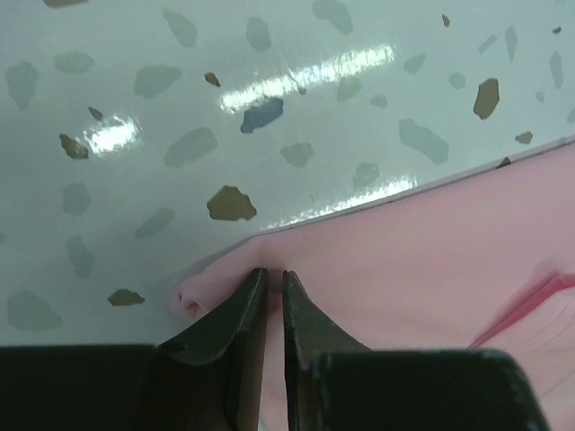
Q1. I'm trying to figure out if the surface at (372, 127) or the surface at (531, 256) is closer to the camera. Which?
A1. surface at (372, 127)

Q2. ok so the surface at (366, 142) and the surface at (545, 267), which one is further away from the camera in this shot
A2. surface at (545, 267)

Q3. Determine the additional camera distance of the surface at (538, 36) over the surface at (312, 127). In m, please. No need to be exact. Leave out the unit.
A3. 0.02

Q4. Need depth of the surface at (27, 71) from the camera. In m, please. No need to be exact. Leave out the unit.
A4. 0.11

Q5. Straight-line distance, the surface at (312, 127) to the surface at (531, 256)? In m, please. No need to be exact. Leave out the unit.
A5. 0.15

Q6. Estimate the distance that separates the surface at (27, 71) and the surface at (538, 36). In m, please. No need to be exact. Leave out the unit.
A6. 0.21

